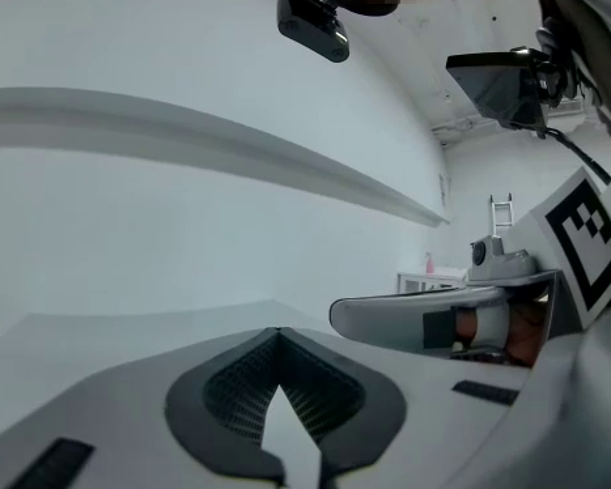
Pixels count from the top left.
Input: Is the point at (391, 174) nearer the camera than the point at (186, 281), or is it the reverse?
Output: The point at (186, 281).
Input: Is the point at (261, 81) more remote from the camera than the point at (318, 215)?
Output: No.
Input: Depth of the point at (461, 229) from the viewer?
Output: 351.2 centimetres.
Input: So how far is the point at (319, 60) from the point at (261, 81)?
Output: 61.2 centimetres.
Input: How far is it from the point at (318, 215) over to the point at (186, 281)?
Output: 80.8 centimetres.
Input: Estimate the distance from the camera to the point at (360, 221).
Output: 150.8 centimetres.
